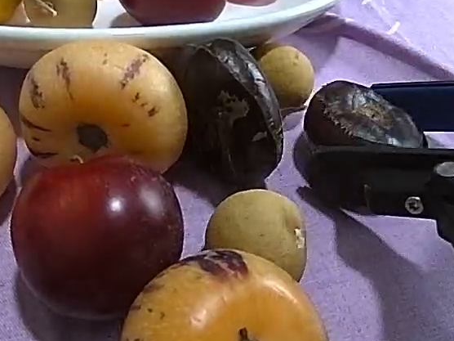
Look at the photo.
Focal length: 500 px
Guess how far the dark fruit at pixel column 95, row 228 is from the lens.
The z-distance from the camera to the dark fruit at pixel column 95, row 228 is 4.2 inches.
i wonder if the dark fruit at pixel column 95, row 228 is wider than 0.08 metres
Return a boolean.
False
